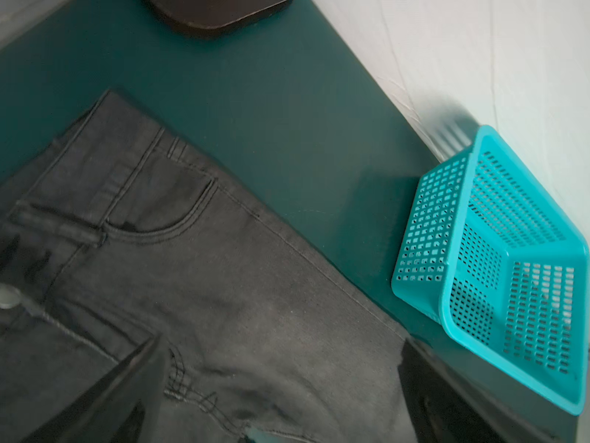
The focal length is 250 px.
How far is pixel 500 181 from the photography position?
38.3cm

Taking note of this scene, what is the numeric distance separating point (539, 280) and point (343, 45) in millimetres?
524

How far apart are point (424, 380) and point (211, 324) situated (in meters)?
0.21

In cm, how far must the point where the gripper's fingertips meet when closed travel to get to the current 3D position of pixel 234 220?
19.1

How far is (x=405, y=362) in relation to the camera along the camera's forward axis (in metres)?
0.10

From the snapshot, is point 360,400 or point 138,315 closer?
point 138,315

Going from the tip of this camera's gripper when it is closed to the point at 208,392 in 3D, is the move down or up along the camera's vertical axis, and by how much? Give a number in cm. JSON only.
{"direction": "down", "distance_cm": 10.7}

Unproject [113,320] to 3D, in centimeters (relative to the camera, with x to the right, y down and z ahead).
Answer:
(-15.8, 8.1, 21.1)

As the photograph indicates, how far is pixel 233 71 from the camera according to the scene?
28.8 cm

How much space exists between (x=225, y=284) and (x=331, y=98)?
0.901 feet

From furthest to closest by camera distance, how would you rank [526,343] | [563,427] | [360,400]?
[563,427]
[526,343]
[360,400]

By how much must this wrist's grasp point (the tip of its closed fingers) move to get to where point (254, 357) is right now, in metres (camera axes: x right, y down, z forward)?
(-0.041, 0.086, 0.168)

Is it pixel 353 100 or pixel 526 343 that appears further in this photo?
pixel 526 343

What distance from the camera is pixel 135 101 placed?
23.7 cm

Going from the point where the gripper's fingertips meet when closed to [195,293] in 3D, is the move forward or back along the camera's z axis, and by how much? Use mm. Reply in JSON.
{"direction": "forward", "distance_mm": 148}

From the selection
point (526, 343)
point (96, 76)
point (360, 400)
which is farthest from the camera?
point (526, 343)

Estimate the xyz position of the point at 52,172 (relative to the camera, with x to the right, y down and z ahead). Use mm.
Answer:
(-206, -39, 201)

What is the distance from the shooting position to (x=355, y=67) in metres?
0.38

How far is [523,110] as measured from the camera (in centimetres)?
33.9

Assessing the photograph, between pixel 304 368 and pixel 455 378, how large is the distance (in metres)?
0.25

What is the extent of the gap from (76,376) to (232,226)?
0.568ft

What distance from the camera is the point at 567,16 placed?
0.25 meters

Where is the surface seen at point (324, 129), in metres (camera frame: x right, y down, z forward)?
(0.040, -0.119, 0.339)

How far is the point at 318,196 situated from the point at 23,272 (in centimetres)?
28.7

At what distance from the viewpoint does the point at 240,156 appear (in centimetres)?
28.1

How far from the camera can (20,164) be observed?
7.60 inches

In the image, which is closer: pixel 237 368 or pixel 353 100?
pixel 237 368
